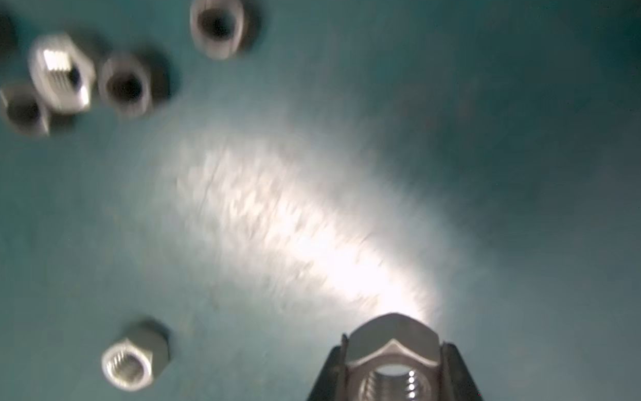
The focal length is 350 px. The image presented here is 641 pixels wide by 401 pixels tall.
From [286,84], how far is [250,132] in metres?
0.026

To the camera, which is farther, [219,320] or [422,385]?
[219,320]

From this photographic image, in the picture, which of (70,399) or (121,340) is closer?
(121,340)

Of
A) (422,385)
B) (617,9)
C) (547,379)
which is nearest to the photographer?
(422,385)

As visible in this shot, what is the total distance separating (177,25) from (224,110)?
3.6 centimetres

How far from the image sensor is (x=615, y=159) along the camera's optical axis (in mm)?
127

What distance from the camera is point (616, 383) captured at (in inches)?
6.12

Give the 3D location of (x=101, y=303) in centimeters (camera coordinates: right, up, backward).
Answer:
(-10.3, -4.5, -20.1)

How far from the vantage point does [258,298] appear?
0.182m

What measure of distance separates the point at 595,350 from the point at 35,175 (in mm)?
273

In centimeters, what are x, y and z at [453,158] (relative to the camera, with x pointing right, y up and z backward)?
(5.8, 1.7, -14.2)

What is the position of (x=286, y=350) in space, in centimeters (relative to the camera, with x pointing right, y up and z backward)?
(-1.4, -6.9, -18.8)

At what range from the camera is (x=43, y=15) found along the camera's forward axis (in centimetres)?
16.4

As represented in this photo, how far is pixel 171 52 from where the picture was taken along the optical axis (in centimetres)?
15.7

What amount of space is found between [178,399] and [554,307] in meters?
0.195

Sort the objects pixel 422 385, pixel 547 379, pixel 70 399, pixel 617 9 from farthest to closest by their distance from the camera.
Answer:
pixel 70 399 > pixel 547 379 > pixel 617 9 > pixel 422 385

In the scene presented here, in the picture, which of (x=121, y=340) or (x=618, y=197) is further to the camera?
(x=121, y=340)

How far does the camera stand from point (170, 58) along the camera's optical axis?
15.8 centimetres

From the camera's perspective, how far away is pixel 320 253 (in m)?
0.168

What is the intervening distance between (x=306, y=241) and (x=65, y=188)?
0.111 meters

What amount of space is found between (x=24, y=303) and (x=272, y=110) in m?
0.156

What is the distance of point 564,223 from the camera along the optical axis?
139 millimetres

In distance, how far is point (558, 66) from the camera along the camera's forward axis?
0.122 meters
